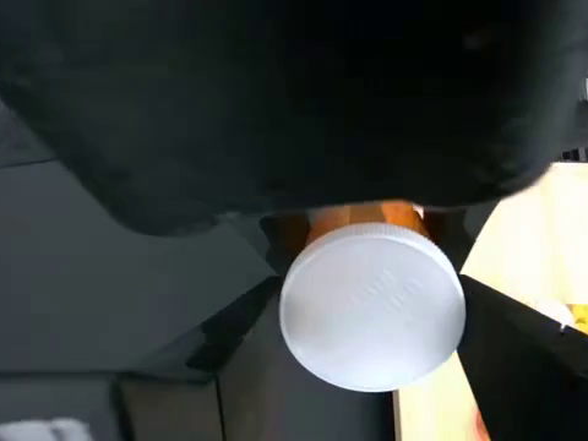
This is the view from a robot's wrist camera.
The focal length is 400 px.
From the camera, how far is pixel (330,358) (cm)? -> About 9.6 cm from the camera.
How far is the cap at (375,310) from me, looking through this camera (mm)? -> Maybe 92 mm.
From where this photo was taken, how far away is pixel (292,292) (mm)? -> Roughly 92 mm from the viewpoint.
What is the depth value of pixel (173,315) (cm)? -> I'd say 29.2 cm.
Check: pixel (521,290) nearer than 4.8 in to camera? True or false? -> false
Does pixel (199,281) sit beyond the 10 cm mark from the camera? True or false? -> true
